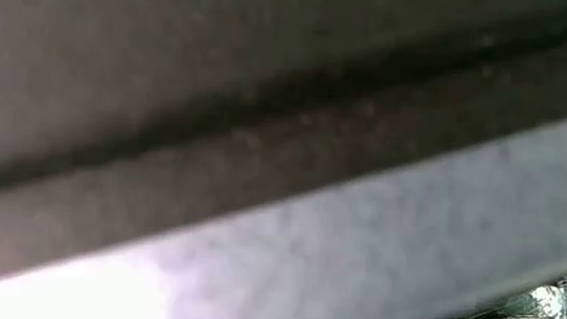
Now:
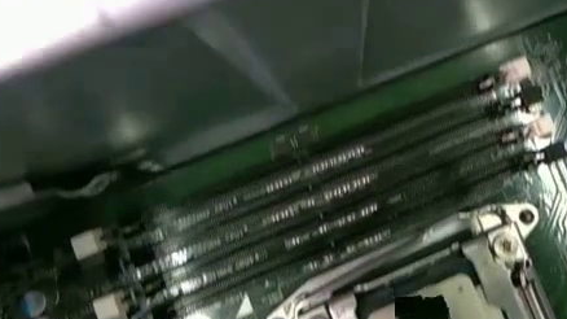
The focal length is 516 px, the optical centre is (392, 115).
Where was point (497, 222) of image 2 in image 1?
out of view
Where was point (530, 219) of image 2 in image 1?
out of view
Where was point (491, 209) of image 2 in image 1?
out of view
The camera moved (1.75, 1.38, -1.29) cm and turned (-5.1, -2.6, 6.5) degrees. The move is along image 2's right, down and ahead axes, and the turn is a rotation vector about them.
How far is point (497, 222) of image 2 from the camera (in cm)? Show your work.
Same point in image 1: out of view, so can't triangulate
Depth ≈ 18.2 cm
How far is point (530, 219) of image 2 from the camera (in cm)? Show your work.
Same point in image 1: out of view, so can't triangulate
Depth ≈ 18.5 cm
